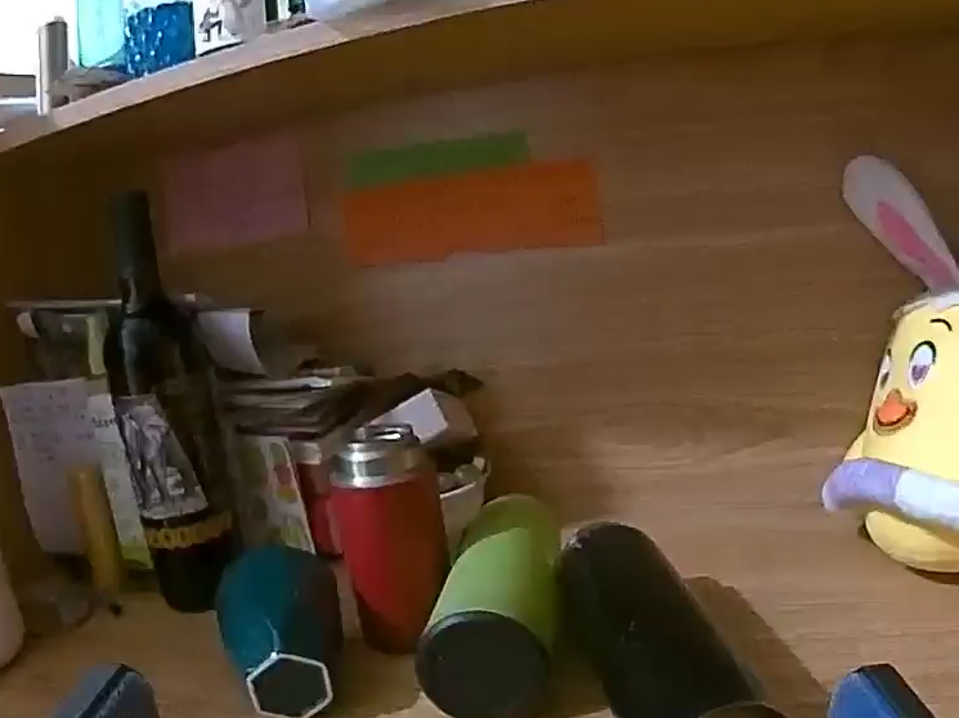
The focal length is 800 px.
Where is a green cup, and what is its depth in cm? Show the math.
Location: (482, 662)
Endpoints: (438, 600), (556, 619)
Size in pixels = √((556 − 438)² + (619 − 600)²) = 120 px
Actual size ≈ 5.9 cm
Depth = focal length × actual size ÷ size in pixels = 800 × 5.9 ÷ 120 = 39.3 cm
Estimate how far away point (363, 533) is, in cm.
44.1
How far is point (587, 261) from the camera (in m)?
0.58
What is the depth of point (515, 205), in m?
0.58
